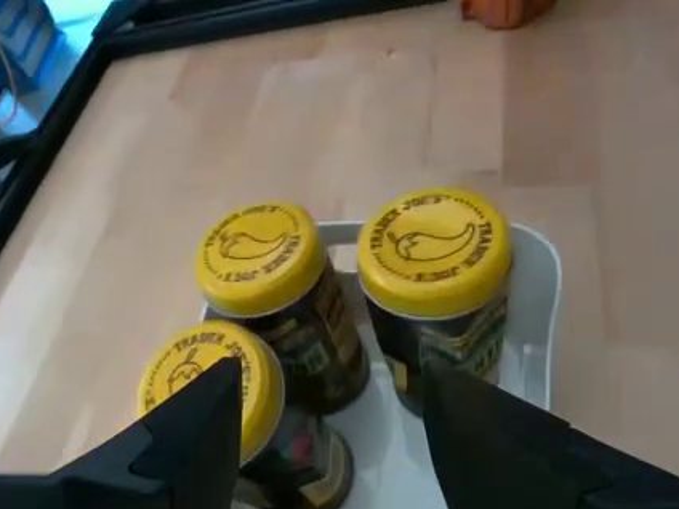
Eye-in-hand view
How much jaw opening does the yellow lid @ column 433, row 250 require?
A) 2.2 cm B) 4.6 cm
B) 4.6 cm

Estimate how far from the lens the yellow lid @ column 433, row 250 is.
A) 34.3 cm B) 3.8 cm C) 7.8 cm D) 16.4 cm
D) 16.4 cm

